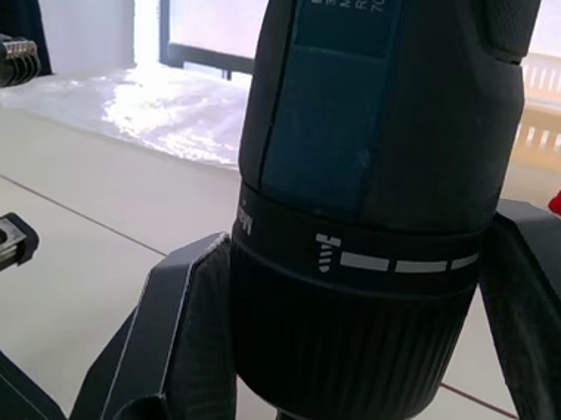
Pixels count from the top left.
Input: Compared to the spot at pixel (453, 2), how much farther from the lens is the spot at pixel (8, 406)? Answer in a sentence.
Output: It's 5.7 cm deeper.
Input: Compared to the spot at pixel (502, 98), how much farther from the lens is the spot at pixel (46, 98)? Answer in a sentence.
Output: It's 49.0 cm deeper.
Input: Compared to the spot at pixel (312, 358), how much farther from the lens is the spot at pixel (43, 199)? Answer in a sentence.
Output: It's 29.6 cm deeper.
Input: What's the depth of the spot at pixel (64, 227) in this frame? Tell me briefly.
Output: Roughly 35.7 cm.
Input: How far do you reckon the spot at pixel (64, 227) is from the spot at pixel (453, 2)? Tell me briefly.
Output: Roughly 32.8 cm in a straight line.
